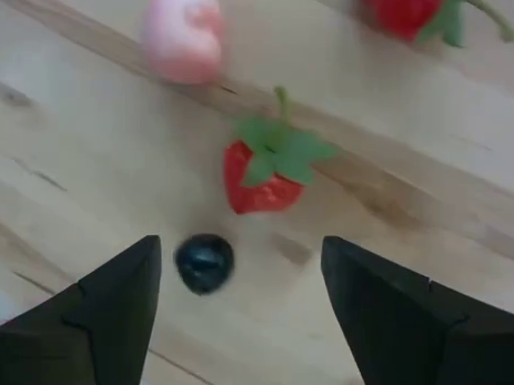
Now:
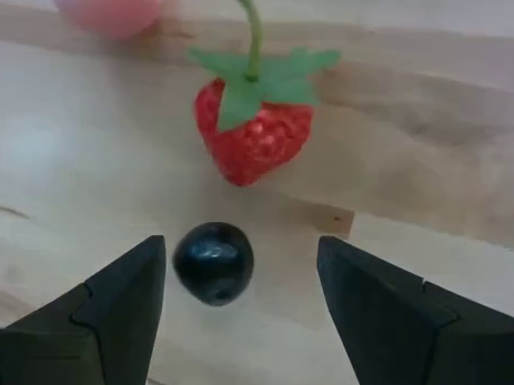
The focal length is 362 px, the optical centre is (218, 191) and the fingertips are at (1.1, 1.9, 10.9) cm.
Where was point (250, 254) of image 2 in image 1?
[232, 263]
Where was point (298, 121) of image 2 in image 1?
[295, 192]
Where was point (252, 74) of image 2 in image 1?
[273, 148]
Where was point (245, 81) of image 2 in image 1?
[266, 150]
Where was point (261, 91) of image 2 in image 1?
[276, 163]
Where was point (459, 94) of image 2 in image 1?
[408, 193]
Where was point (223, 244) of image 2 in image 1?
[214, 253]
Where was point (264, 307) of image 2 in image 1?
[237, 303]
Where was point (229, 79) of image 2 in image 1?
[256, 148]
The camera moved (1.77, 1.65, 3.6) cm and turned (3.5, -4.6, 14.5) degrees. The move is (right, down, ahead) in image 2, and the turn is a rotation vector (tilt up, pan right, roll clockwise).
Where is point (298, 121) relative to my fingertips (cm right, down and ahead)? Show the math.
Same point in image 1: (295, 192)
Lens distortion: small
Without the rotation = (295, 192) rotated by (-3.5, 4.6, -14.5) degrees = (326, 191)
Disparity in y = 191 - 121 = 70 px
Pixels from centre = 191 - 191 = 0 px
Depth = (focal length × move down - pixels from centre × move ahead) / disparity = (362 × 1.65 - 0 × 3.6) / 70 = (597.3 - 0) / 70 = 597.3 / 70 = 8.5 cm
Right of the camera = (x - centre x) × depth / focal length = (298 - 218) × 8.5 / 362 = 1.9 cm
Down from the camera = (y - centre y) × depth / focal length = (121 - 191) × 8.5 / 362 = -1.6 cm
From the fingertips = (right, down, depth) - fingertips = (1.9, -1.6, 8.5) - (1.1, 1.9, 10.9) = (0.8, -3.5, -2.4) cm
Between the fingers? no
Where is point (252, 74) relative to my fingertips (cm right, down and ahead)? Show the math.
Same point in image 1: (273, 148)
Lens distortion: small
Without the rotation = (273, 148) rotated by (-3.5, 4.6, -14.5) degrees = (292, 153)
Disparity in y = 153 - 74 = 79 px
Pixels from centre = 153 - 191 = -38 px
Depth = (focal length × move down - pixels from centre × move ahead) / disparity = (362 × 1.65 - (-38) × 3.6) / 79 = (597.3 - (-136.8)) / 79 = 734.1 / 79 = 9.3 cm
Right of the camera = (x - centre x) × depth / focal length = (252 - 218) × 9.3 / 362 = 0.9 cm
Down from the camera = (y - centre y) × depth / focal length = (74 - 191) × 9.3 / 362 = -3.0 cm
From the fingertips = (right, down, depth) - fingertips = (0.9, -3.0, 9.3) - (1.1, 1.9, 10.9) = (-0.2, -4.9, -1.6) cm
Between the fingers? no
